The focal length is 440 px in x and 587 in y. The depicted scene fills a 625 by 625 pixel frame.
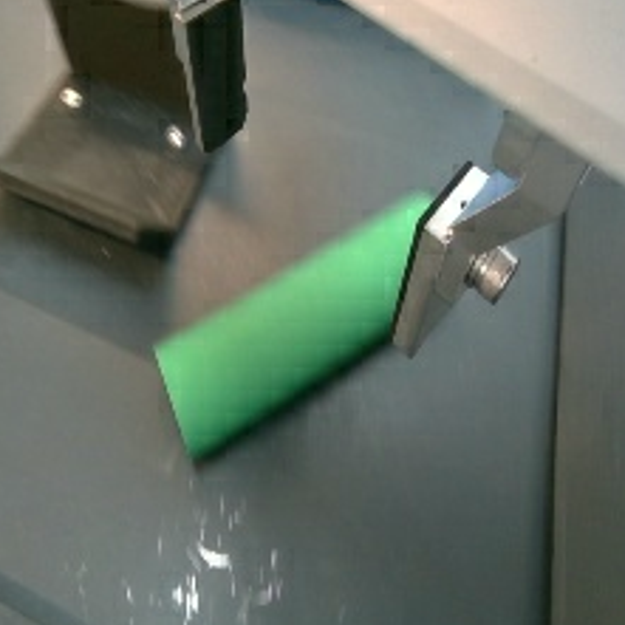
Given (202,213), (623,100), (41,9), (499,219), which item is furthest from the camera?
(41,9)

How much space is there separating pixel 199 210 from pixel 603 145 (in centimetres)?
22.2

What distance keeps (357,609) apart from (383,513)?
0.103ft

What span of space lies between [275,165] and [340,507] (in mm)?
159

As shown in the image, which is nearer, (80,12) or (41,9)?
(80,12)

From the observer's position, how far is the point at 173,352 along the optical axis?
189 mm

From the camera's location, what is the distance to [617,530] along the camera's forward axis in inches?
6.99

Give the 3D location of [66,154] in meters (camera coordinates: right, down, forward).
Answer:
(-0.150, -0.073, 0.258)

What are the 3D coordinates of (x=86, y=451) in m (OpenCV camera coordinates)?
(-0.104, 0.048, 0.197)

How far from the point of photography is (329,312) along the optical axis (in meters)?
0.202

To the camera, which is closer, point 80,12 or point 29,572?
point 29,572

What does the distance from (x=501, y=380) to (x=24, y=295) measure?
0.824 feet

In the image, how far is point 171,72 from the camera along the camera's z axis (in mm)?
264

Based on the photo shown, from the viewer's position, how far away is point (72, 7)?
25.6cm

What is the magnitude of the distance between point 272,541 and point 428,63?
27.0cm

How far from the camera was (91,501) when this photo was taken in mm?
189

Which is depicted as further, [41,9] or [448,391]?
[41,9]

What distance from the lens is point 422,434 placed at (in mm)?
212

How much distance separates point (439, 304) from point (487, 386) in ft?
0.393

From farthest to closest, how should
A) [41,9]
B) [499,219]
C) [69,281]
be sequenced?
[41,9]
[69,281]
[499,219]

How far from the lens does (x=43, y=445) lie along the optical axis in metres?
0.196

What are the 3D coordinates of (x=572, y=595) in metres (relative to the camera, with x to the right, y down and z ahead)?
(0.101, 0.083, 0.179)

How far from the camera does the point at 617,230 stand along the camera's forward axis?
0.237m
